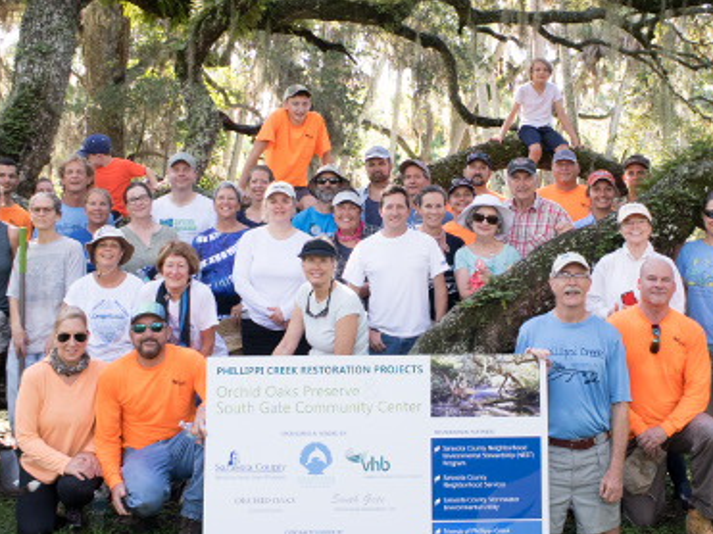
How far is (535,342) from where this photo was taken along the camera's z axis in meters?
5.42

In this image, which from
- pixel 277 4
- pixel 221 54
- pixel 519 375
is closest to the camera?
pixel 519 375

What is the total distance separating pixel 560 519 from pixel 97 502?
2.78m

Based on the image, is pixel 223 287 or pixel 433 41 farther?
pixel 433 41

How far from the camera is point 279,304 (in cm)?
663

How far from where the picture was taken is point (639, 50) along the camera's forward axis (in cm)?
1265

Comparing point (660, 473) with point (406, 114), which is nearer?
point (660, 473)

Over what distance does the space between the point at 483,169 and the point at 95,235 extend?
2.86 meters

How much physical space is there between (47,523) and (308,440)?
60.7 inches

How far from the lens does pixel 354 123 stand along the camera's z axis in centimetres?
1944

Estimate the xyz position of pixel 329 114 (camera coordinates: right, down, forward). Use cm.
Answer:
(-44, -275, 1866)

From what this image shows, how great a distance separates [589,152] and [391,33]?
329 cm

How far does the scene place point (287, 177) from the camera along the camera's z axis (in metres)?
8.79

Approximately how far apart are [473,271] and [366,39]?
15.5 m

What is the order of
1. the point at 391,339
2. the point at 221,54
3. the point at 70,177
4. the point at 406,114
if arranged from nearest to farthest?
the point at 391,339
the point at 70,177
the point at 221,54
the point at 406,114

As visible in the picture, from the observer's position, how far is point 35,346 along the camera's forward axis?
6948 millimetres

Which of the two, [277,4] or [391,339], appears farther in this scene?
[277,4]

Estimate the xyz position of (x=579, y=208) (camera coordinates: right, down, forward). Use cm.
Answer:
(170, -45, 759)

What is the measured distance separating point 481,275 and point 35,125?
5.13 metres

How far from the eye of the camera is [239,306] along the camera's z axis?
7136 mm

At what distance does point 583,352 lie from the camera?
5.33 meters

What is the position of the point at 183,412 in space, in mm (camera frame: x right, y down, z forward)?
(-947, 813, 5799)

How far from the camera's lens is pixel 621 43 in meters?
12.7
